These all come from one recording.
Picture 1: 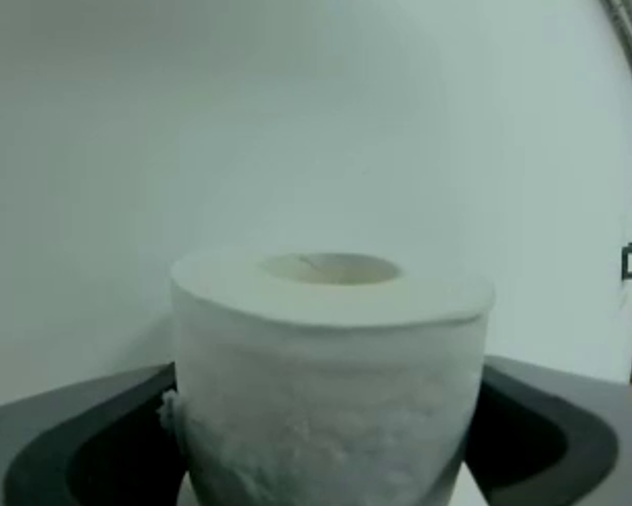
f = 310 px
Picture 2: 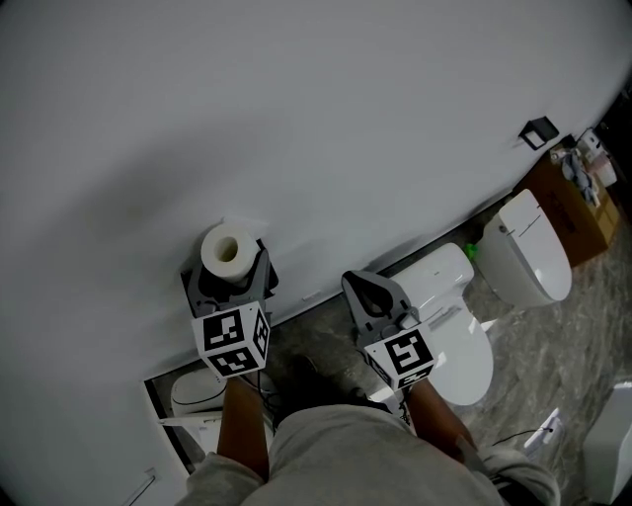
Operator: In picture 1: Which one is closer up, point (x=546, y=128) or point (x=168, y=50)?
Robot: point (x=168, y=50)
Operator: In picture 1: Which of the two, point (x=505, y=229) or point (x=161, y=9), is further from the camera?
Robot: point (x=505, y=229)
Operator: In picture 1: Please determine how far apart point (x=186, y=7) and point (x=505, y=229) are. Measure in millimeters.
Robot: 276 mm
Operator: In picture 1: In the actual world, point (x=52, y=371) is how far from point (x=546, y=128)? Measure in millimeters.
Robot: 457 mm
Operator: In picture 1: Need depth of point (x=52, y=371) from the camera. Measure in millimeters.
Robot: 100 mm
